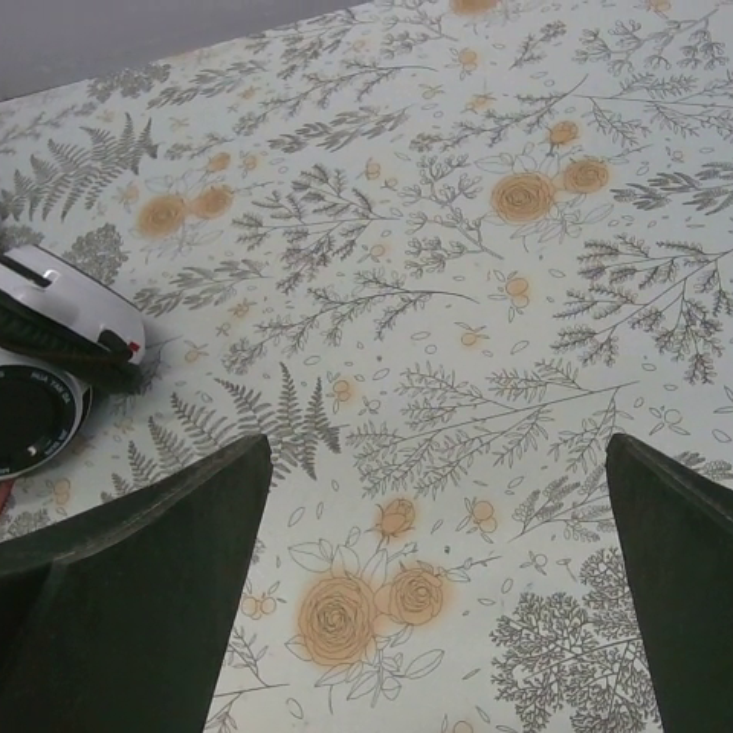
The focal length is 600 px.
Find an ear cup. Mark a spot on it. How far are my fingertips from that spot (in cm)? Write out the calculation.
Where the fingertips would meet: pixel (436, 450), depth ≈ 14.9 cm
Ear cup: pixel (5, 321), depth ≈ 29.5 cm
Forward = object depth - fingertip depth = 29.5 - 14.9 = 14.6 cm
Right of the fingertips ≈ -21.6 cm
Down from the fingertips ≈ -4.5 cm
Straight-line distance = √(forward² + right² + down²) = √(14.6² + (-21.6)² + (-4.5)²) = 26.5 cm
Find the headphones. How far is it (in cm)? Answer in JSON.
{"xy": [46, 336], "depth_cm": 30.2}
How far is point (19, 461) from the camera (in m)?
0.329
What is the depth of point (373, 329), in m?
0.358
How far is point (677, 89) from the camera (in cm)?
38.6
